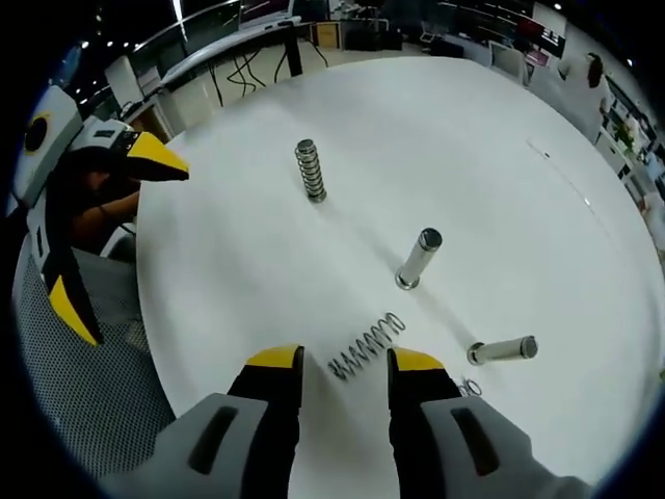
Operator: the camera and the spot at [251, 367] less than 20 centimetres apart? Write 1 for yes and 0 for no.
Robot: 1
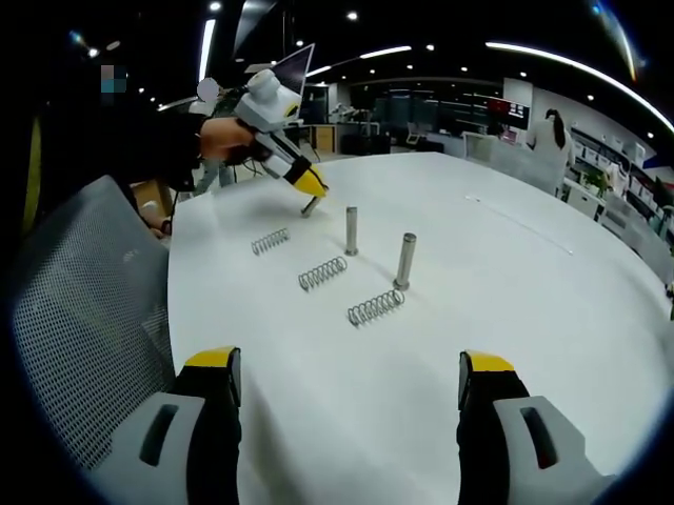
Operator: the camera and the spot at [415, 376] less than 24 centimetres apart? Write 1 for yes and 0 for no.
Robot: 1
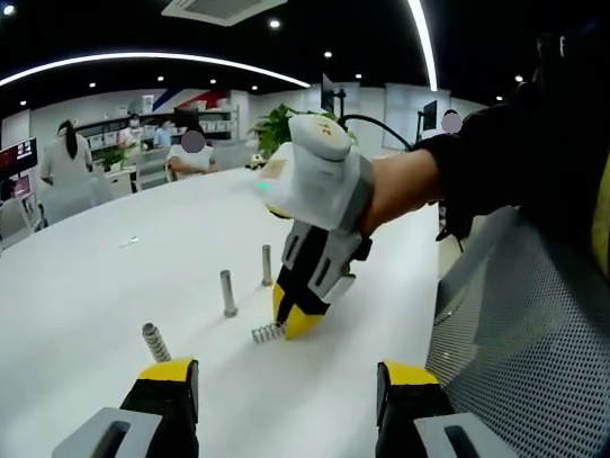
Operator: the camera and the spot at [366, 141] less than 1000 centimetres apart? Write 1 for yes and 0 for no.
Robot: 1
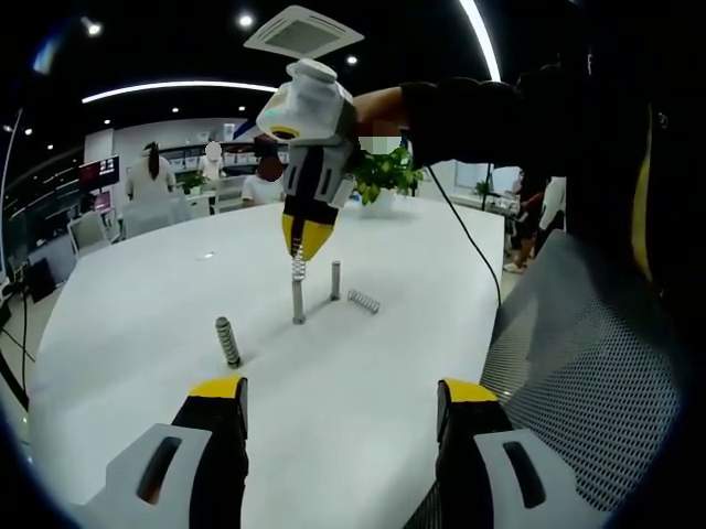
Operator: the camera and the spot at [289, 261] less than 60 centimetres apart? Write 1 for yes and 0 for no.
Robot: 1
